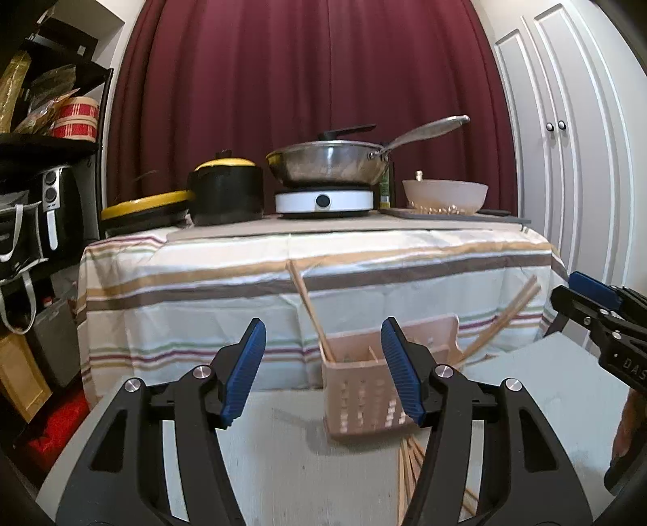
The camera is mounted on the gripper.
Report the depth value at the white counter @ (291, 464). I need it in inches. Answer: 9.1in
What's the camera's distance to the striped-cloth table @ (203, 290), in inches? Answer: 16.9in
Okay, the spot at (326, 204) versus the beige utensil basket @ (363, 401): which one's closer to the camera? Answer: the beige utensil basket @ (363, 401)
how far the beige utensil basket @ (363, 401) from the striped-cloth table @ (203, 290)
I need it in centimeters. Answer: 34.3cm
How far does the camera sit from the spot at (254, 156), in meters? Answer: 0.885m
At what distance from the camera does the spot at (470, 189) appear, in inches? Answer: 18.8in
